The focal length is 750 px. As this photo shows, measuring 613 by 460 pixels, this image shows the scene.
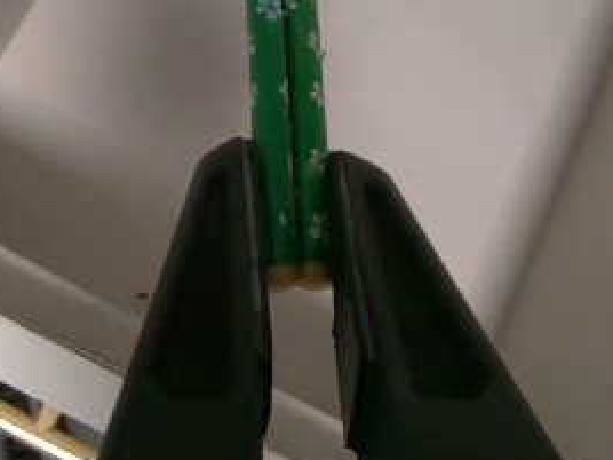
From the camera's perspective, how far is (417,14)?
0.470m

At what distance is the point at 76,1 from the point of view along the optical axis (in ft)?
1.337

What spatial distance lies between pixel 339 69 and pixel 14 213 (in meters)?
0.207

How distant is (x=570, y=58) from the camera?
49.7cm

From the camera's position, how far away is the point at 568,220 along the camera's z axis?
0.440m

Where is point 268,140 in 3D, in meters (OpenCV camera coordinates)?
(-0.007, -0.016, 0.131)

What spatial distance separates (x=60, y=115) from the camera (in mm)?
401

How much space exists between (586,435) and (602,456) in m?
0.015

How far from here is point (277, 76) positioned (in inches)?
5.31

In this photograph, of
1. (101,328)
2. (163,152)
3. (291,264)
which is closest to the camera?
(291,264)

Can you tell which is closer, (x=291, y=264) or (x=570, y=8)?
(x=291, y=264)

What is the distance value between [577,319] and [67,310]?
0.825ft

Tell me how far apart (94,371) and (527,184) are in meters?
0.330

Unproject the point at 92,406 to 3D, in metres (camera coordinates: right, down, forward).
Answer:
(-0.065, 0.053, 0.224)

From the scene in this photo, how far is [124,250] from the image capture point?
40.2 centimetres

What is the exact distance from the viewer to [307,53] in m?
0.139

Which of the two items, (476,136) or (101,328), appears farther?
(476,136)

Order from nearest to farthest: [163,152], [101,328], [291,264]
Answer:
1. [291,264]
2. [101,328]
3. [163,152]

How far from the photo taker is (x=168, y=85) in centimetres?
41.9

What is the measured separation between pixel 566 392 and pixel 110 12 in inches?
12.18

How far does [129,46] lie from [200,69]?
42 millimetres

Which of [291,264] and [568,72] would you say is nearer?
[291,264]

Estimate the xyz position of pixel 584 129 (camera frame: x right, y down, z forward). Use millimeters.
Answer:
(169, -63, 475)
